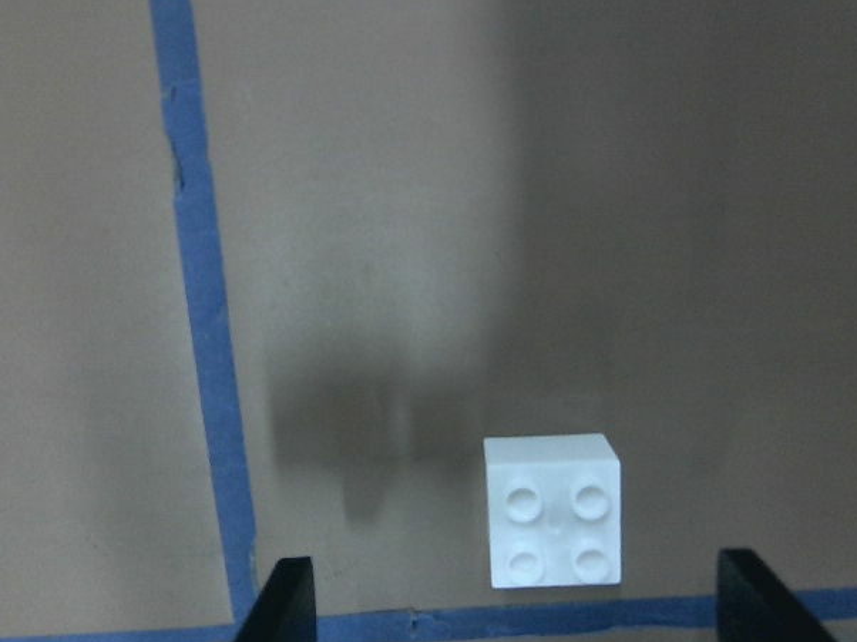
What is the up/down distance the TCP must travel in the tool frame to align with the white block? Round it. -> up: 2 cm
